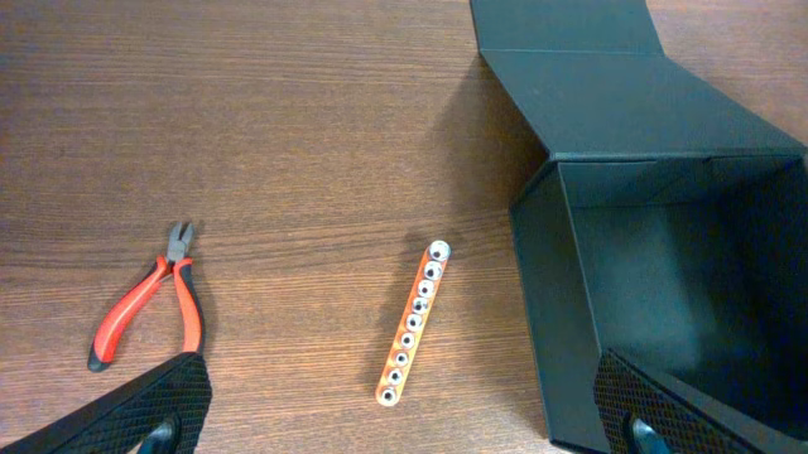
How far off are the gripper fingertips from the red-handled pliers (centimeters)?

About 25.3 cm.

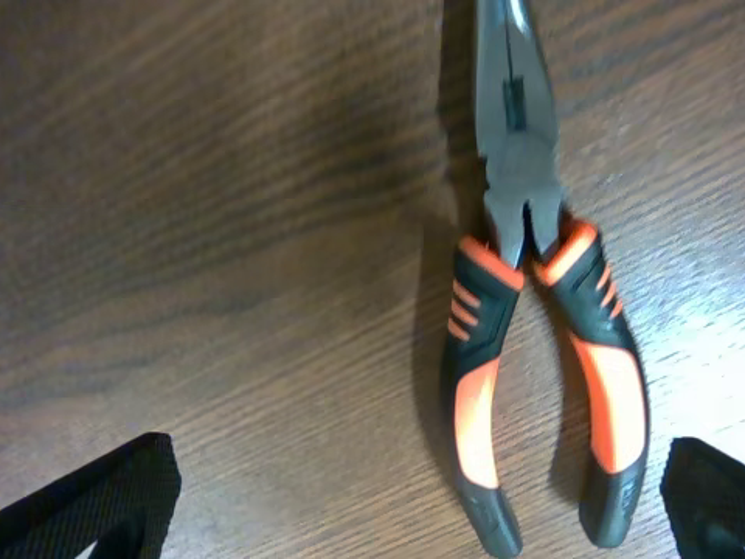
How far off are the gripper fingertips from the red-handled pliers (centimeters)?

About 8.1 cm.

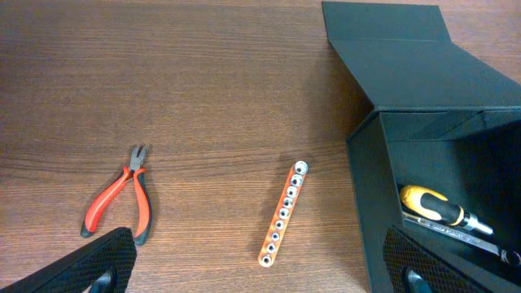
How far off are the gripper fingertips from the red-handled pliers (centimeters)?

About 24.6 cm.

